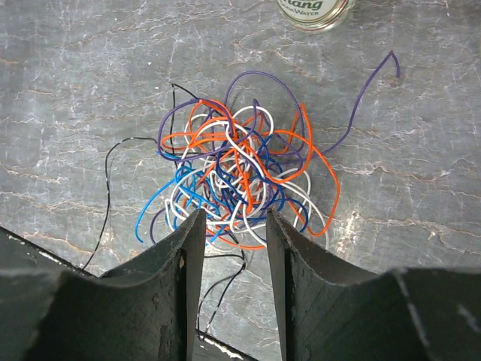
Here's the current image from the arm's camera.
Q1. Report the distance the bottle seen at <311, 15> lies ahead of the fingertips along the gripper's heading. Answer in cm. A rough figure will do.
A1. The bottle seen at <311, 15> is 14 centimeters ahead.

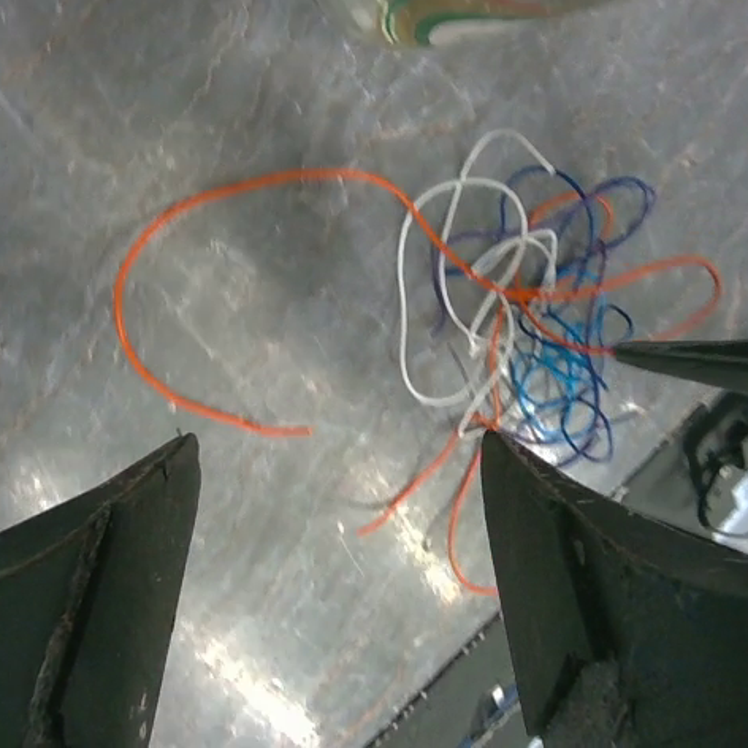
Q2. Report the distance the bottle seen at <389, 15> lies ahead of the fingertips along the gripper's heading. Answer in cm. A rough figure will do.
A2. The bottle seen at <389, 15> is 11 centimeters ahead.

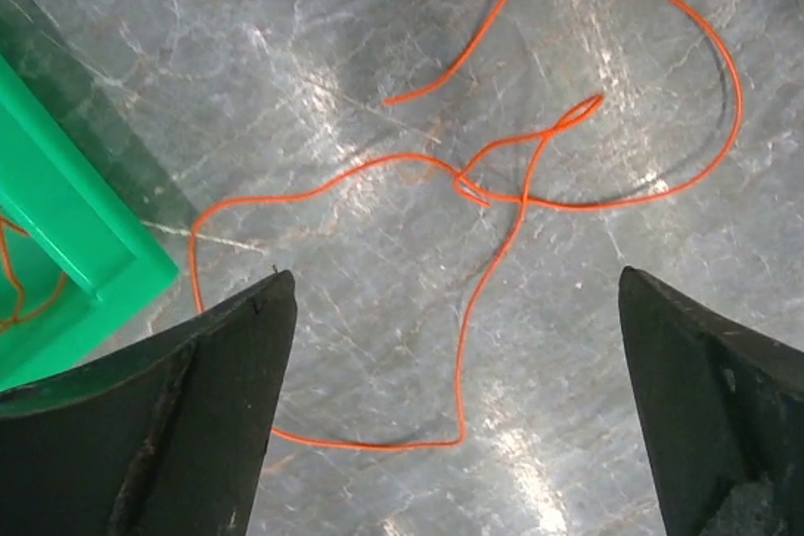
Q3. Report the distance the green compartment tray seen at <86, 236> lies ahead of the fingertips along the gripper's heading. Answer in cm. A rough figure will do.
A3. The green compartment tray seen at <86, 236> is 4 centimeters ahead.

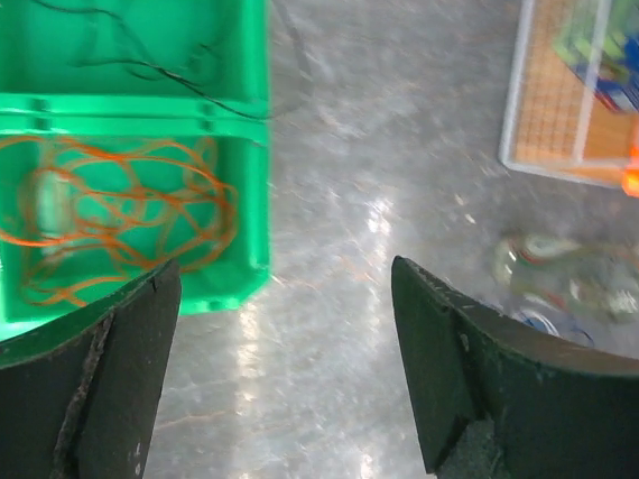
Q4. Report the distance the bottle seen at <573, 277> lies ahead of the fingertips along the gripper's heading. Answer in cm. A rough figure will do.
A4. The bottle seen at <573, 277> is 12 centimeters ahead.

